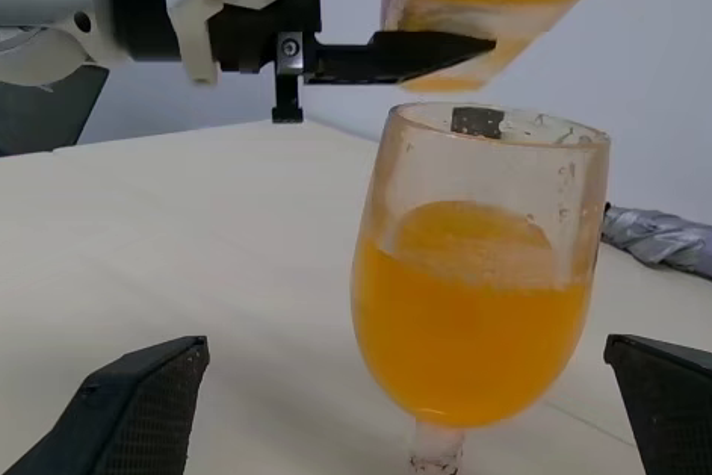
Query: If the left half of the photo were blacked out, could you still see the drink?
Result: Yes
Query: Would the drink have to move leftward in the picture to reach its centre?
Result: Yes
